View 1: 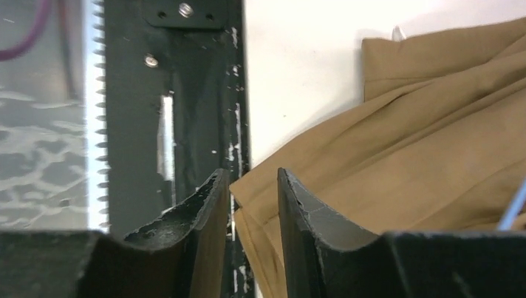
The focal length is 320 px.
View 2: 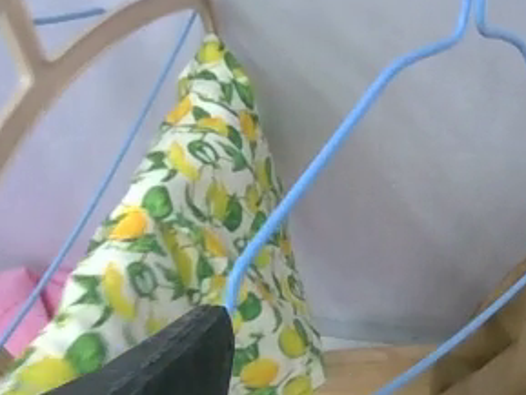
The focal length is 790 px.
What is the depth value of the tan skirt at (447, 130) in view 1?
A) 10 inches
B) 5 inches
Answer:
A)
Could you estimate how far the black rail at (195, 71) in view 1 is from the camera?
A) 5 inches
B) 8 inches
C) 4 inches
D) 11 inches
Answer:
D)
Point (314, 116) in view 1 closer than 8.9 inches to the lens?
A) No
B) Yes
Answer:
A)
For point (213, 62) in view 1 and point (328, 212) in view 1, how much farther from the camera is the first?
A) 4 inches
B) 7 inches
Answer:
B)
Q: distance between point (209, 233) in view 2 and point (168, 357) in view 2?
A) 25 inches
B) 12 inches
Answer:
B)
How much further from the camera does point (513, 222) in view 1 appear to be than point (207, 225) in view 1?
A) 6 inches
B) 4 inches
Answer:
A)
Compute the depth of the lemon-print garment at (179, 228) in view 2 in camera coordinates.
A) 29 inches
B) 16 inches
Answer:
B)
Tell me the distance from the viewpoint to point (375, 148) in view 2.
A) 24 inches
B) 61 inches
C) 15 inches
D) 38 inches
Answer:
A)
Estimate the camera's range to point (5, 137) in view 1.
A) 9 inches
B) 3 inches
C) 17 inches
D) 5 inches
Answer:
A)
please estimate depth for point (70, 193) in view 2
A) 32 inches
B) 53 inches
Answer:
A)
